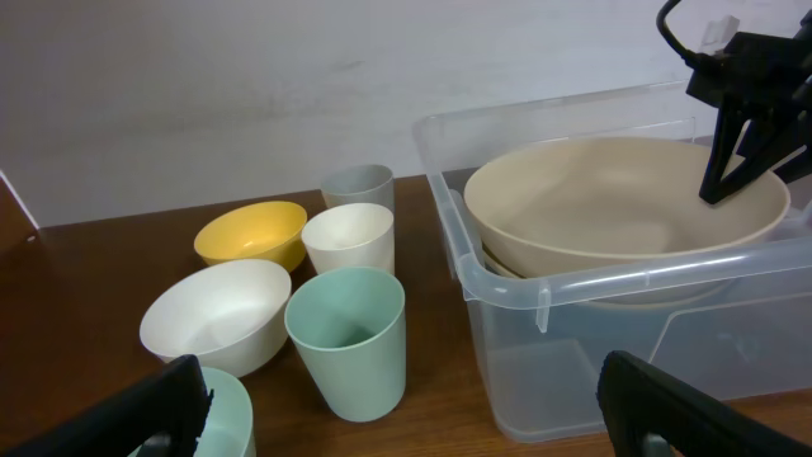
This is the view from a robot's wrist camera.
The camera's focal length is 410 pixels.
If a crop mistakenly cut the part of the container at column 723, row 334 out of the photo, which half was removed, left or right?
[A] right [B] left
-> [A]
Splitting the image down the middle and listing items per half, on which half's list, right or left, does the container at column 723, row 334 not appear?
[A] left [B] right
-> [A]
